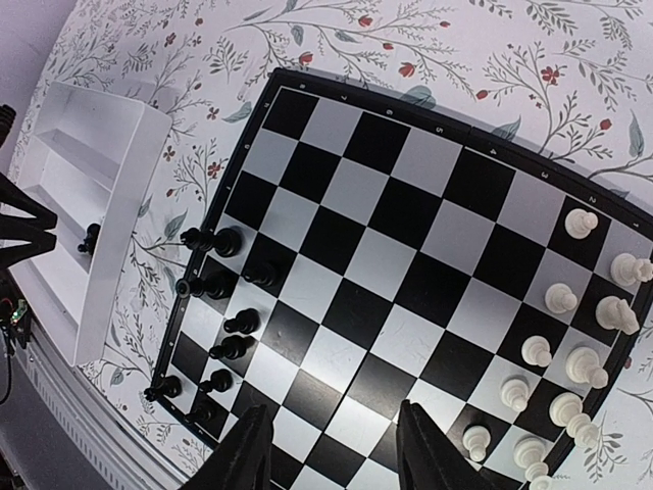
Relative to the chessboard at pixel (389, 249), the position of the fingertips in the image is lower.
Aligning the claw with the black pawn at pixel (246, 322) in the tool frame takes 5.2 centimeters to the left and 4.7 centimeters down.
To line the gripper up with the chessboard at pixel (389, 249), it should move 3.3 centimeters to the right and 0.3 centimeters up.
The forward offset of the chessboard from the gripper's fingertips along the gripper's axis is 10.8 centimeters.
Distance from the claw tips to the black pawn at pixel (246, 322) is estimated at 12.8 centimeters.
